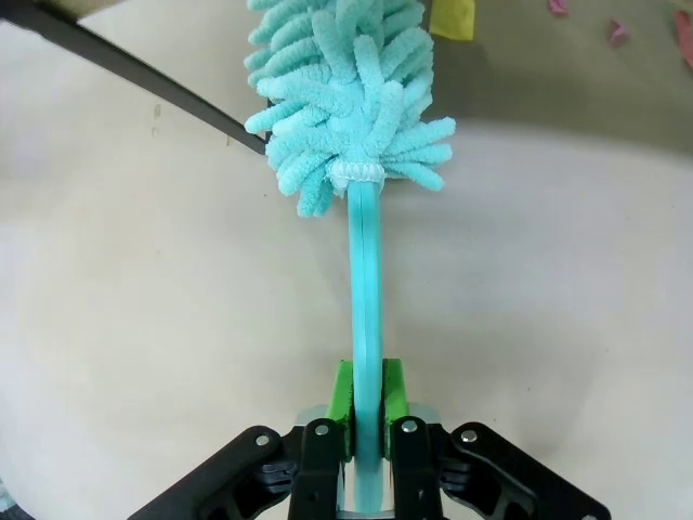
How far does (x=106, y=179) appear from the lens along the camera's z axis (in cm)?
23.0

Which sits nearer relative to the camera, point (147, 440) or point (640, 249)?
point (640, 249)

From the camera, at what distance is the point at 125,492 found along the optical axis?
251 mm

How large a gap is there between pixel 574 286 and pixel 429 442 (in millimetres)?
142

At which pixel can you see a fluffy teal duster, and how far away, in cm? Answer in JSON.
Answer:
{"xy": [349, 98], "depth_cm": 11.6}

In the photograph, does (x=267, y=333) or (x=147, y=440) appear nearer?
(x=267, y=333)

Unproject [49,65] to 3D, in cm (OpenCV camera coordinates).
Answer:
(-26.0, -17.8, 23.7)

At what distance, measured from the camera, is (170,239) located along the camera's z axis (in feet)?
0.733

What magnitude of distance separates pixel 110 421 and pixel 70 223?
0.501 feet

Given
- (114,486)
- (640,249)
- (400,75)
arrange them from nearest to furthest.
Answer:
(400,75)
(640,249)
(114,486)

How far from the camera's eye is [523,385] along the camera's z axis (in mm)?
196

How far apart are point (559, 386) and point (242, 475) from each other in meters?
0.181

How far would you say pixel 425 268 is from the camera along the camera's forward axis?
20.1 cm

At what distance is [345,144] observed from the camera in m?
0.119

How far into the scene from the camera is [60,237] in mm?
241

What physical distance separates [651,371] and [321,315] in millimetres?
206

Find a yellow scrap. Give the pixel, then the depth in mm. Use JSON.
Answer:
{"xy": [452, 16], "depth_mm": 187}

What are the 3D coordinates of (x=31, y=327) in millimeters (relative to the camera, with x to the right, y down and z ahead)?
(-268, 51, 254)

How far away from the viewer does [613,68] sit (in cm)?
17.3
